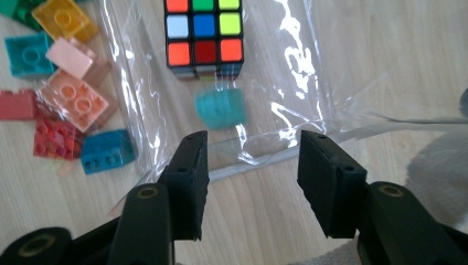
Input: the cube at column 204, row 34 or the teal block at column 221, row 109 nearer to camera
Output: the cube
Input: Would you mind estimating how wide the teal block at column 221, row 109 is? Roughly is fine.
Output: 47 millimeters
